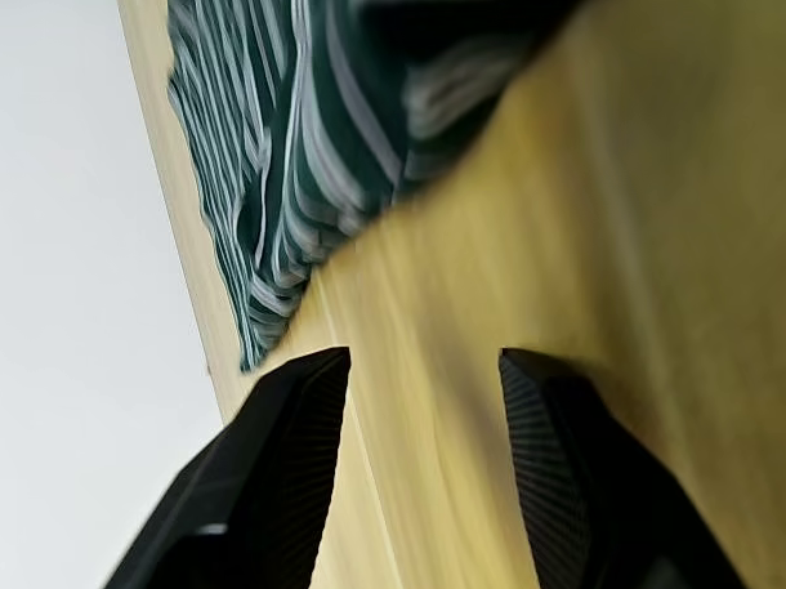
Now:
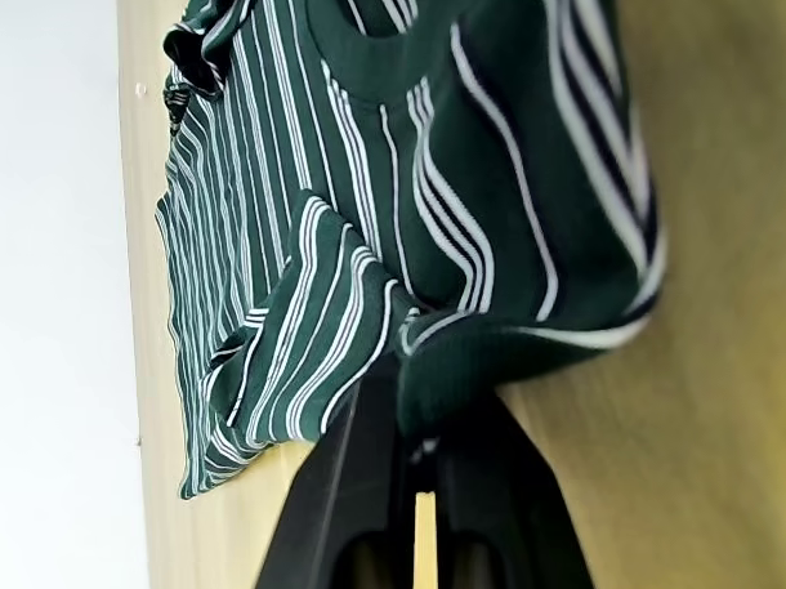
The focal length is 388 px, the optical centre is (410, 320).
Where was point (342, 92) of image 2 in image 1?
out of view
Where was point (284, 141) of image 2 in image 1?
out of view
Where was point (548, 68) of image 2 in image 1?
out of view
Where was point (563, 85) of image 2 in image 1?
out of view
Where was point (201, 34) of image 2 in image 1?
out of view
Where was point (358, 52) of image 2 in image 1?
out of view
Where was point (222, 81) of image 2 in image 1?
out of view
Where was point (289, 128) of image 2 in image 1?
out of view
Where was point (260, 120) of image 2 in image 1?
out of view
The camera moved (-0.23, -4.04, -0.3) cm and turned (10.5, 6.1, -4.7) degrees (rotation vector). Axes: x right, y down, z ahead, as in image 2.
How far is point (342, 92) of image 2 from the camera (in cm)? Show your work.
Same point in image 1: out of view, so can't triangulate
Depth ≈ 13.8 cm
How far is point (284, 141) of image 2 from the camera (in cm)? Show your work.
Same point in image 1: out of view, so can't triangulate
Depth ≈ 17.6 cm
